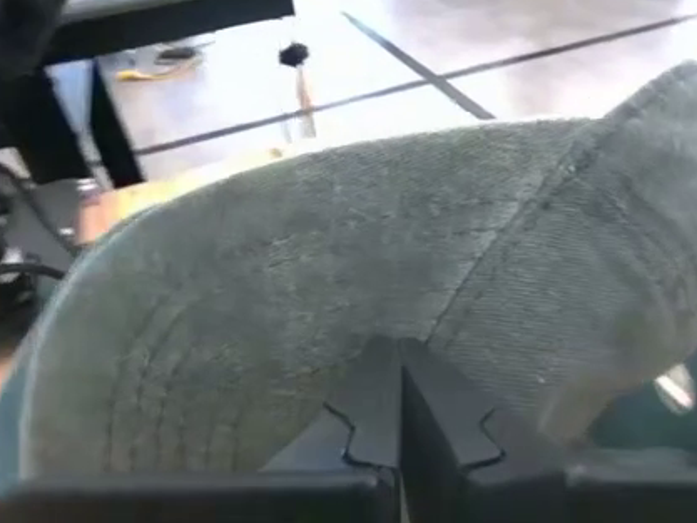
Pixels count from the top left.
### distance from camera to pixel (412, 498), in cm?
8.5

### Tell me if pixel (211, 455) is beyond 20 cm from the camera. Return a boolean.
False

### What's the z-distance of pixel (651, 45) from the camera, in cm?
281.4

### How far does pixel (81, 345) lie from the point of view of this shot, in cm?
11.3

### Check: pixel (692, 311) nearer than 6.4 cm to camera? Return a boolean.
False

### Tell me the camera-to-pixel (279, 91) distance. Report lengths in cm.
264.5

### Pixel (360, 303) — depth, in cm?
11.2

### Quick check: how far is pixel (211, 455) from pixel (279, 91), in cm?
269.0

